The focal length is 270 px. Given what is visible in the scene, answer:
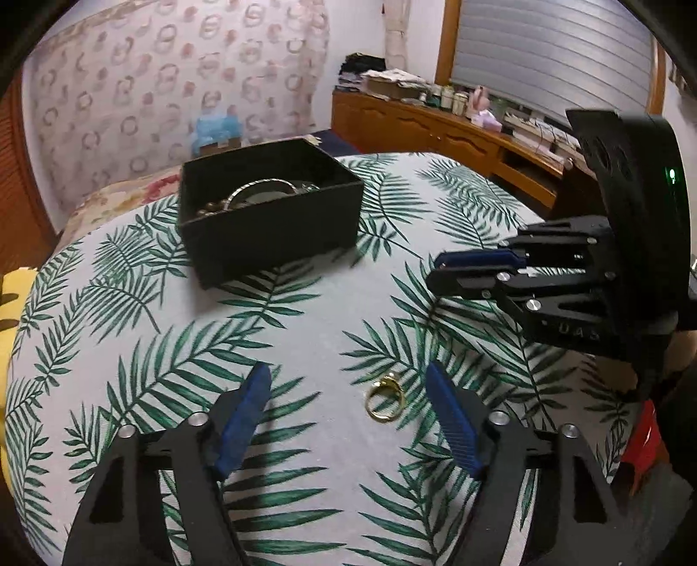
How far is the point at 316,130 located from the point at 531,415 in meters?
2.356

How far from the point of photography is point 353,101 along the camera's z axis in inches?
64.13

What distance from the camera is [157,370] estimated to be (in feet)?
0.417

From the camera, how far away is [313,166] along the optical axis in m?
0.237

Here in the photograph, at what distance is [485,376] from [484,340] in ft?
0.091

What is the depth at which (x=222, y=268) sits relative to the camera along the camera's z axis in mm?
166

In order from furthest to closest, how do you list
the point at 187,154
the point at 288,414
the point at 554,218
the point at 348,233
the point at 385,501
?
the point at 187,154, the point at 554,218, the point at 348,233, the point at 288,414, the point at 385,501

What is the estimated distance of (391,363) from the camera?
5.84 inches

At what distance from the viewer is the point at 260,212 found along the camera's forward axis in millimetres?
151

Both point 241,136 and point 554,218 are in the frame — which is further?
point 241,136

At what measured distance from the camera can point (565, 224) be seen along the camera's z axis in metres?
0.137

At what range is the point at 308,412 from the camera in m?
0.125

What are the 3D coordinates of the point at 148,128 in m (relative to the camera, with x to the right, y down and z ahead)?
(-1.380, -1.159, 1.180)

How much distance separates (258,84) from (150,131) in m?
0.855

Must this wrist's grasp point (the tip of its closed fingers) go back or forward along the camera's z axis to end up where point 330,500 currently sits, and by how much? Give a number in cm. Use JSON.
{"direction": "back", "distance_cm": 3.4}

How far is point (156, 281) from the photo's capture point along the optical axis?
172 mm

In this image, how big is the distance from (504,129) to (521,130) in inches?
4.32

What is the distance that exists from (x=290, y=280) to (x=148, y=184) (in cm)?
121.9

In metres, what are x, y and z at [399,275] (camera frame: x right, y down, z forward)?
(0.038, -0.015, 0.197)

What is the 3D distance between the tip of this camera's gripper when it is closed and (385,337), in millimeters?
38

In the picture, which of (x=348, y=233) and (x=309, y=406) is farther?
(x=348, y=233)

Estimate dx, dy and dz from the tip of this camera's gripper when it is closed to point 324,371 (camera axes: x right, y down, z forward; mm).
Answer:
(-13, 6, 11)

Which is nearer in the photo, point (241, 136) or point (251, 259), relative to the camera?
point (251, 259)

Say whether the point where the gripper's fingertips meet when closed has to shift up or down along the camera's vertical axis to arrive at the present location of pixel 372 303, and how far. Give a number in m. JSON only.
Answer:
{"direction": "up", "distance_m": 0.030}

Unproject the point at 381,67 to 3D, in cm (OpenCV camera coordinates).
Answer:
(26.1, -177.3, 150.0)

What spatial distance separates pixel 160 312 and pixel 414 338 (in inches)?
6.83

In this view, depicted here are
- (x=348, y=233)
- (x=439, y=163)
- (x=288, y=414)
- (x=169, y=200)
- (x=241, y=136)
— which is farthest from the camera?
(x=241, y=136)
